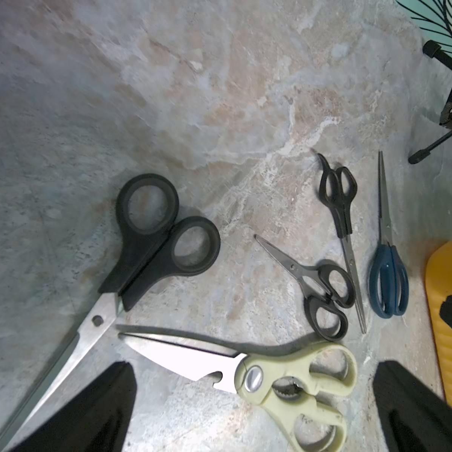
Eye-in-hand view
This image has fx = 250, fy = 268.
What distance is the small black scissors at pixel (318, 302) from the robot's fingertips? Report lengths in millimeters.
126
Is the large scissors at pixel (147, 262) further left than the gripper is?
Yes
Tell me whether the hand should shift up or down, as the wrist camera sees it, to point at the large scissors at pixel (147, 262).
up
